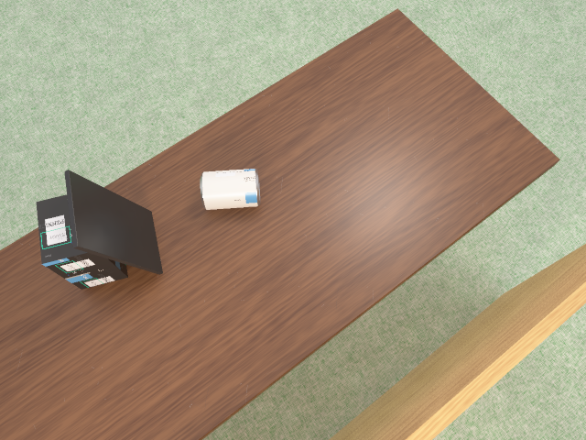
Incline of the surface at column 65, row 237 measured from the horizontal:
0 deg
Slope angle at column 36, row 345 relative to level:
0 deg
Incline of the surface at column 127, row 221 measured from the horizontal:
70 deg
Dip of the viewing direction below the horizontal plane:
68 deg
